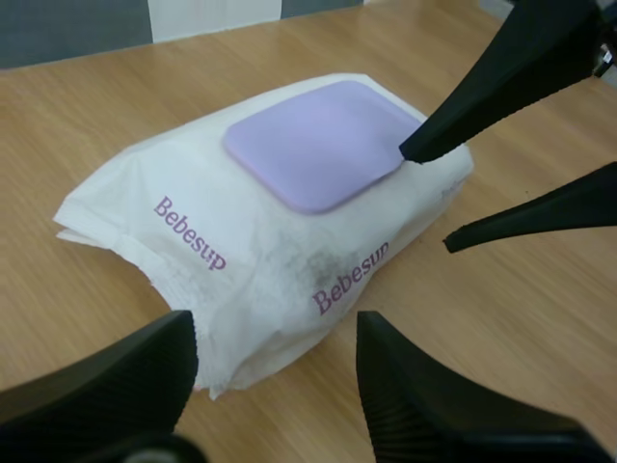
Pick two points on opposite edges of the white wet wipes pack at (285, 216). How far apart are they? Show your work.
Physical span ≈ 11.9 cm
Endpoints: (197, 120), (358, 296)
Span in pixels = √((358 - 197)² + (296 - 120)²) = 239 px
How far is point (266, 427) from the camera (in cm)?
17.6
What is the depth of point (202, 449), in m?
0.164
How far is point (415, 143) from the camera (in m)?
0.144
